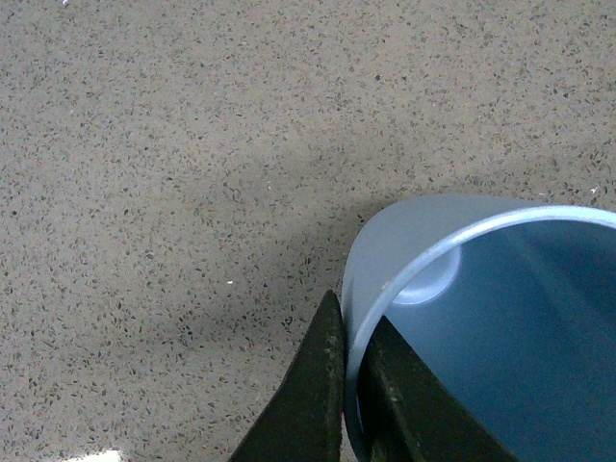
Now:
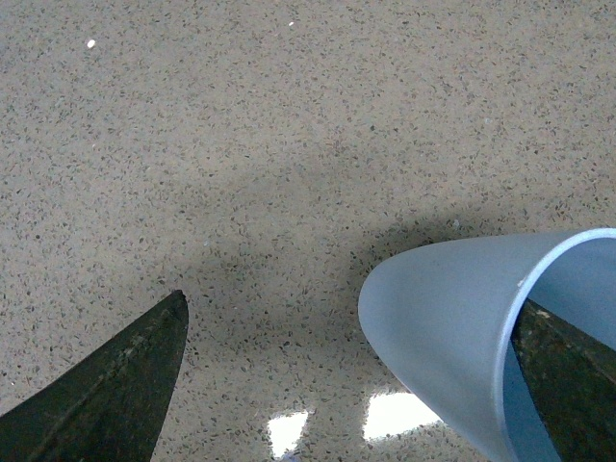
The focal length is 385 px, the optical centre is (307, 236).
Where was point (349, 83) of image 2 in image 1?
[350, 29]
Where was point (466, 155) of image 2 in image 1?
[485, 101]
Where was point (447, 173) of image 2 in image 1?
[464, 123]
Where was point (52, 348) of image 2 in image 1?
[35, 333]
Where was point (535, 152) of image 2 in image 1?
[566, 94]
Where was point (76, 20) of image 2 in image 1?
out of view
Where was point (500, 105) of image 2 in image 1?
[523, 43]
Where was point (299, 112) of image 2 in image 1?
[295, 63]
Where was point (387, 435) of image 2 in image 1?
hidden
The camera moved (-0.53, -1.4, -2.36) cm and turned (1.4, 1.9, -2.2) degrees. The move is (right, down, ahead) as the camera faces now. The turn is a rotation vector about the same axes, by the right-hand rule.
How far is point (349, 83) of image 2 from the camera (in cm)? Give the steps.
Same point in image 1: (350, 29)
Lens distortion: small
Without the rotation = (350, 29) rotated by (-1.4, -1.9, 2.2) degrees = (344, 43)
Parallax in y = 43 − 83 = -40 px
Pixels from centre = 43 − 236 = -193 px
Depth = (focal length × move down − pixels from centre × move ahead) / parallax = (385 × (-1.4) − (-193) × (-2.36)) / (-40) = (-539 − 455.48) / (-40) = -994.48 / (-40) = 24.9 cm
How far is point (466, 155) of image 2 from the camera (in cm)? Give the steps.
Same point in image 1: (485, 101)
Lens distortion: small
Without the rotation = (485, 101) rotated by (-1.4, -1.9, 2.2) degrees = (473, 120)
Parallax in y = 120 − 155 = -35 px
Pixels from centre = 120 − 236 = -116 px
Depth = (focal length × move down − pixels from centre × move ahead) / parallax = (385 × (-1.4) − (-116) × (-2.36)) / (-35) = (-539 − 273.76) / (-35) = -812.76 / (-35) = 23.2 cm
